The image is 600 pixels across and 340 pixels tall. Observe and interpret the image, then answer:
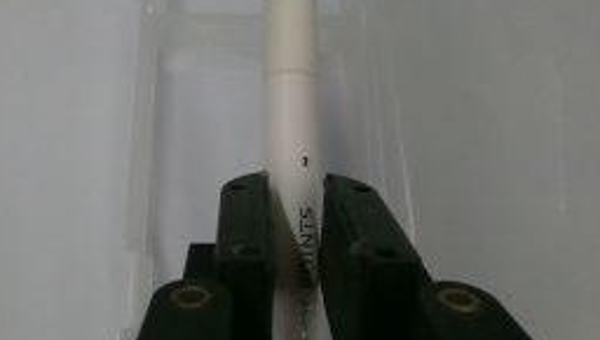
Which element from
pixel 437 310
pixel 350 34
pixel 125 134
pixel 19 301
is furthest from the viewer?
pixel 350 34

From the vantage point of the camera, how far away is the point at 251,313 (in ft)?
0.233

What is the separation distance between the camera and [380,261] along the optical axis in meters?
0.070

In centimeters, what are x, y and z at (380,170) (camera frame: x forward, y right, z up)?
(17.2, 2.6, 0.0)

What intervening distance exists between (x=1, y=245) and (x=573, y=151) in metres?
0.190

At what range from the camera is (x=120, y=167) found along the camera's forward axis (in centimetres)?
16.1

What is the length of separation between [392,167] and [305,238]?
8.8cm

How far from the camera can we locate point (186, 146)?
166mm

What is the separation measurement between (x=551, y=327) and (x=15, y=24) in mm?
204

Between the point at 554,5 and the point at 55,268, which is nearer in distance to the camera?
the point at 55,268

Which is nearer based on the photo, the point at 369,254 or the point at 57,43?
the point at 369,254

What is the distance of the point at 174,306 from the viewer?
6.4 cm

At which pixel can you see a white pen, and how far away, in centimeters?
(294, 73), 9.4 centimeters

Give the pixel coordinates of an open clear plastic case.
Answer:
[146,144]

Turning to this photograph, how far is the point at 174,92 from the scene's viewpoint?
17.1 centimetres

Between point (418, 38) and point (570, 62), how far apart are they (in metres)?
0.056

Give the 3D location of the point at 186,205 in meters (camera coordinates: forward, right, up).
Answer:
(0.160, -0.037, -0.011)

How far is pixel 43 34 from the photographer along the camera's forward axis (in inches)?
6.75

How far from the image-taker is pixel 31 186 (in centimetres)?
15.5
